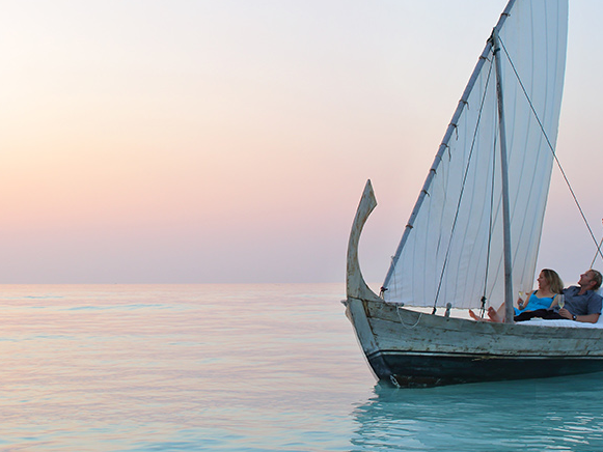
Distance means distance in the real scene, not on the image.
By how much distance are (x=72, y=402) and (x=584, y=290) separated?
10914 mm

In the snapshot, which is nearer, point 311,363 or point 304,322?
point 311,363

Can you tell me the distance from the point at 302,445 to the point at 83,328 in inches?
1305

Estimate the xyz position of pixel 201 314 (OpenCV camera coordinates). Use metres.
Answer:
(-6.75, 6.03, 63.98)

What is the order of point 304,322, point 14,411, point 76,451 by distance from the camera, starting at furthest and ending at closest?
1. point 304,322
2. point 14,411
3. point 76,451

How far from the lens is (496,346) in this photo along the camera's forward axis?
17.8 m

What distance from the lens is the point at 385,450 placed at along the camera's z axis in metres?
12.1

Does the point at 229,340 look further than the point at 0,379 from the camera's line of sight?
Yes

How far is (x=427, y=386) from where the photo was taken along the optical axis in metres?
18.1

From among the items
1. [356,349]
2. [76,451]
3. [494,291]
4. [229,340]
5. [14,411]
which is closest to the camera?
[76,451]

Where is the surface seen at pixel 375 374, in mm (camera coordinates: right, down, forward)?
(1631, 3240, 20526)

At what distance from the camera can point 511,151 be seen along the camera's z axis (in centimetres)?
1858

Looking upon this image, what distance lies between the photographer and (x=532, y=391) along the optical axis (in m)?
18.5

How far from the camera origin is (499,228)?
18.7 m

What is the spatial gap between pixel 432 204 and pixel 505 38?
3765 mm

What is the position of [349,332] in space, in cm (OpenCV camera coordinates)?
(214, 465, 4119)

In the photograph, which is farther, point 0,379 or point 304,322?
point 304,322

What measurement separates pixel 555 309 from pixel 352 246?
5.35 meters

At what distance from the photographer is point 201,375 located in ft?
72.7

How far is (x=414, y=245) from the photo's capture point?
57.6ft

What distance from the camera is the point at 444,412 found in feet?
50.5

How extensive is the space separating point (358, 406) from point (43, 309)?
5988cm

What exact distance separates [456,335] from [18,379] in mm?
10067
